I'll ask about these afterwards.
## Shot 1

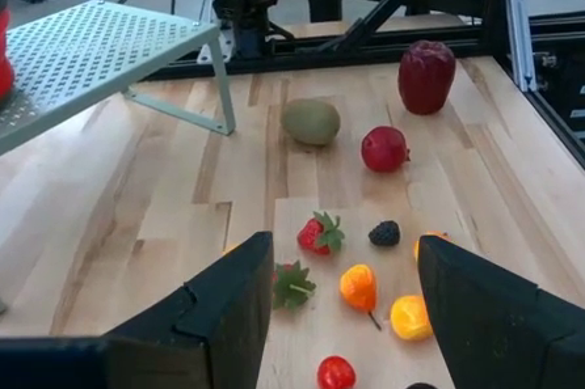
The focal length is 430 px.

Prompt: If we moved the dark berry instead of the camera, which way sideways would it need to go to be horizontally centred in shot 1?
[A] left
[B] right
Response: [A] left

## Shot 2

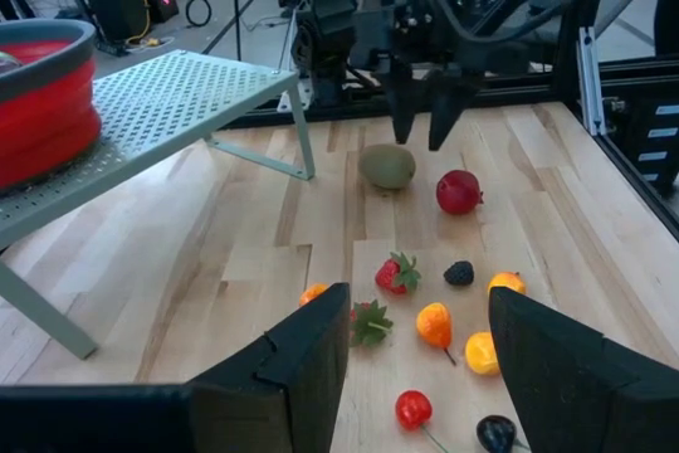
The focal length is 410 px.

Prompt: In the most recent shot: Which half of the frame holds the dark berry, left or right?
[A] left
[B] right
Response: [B] right

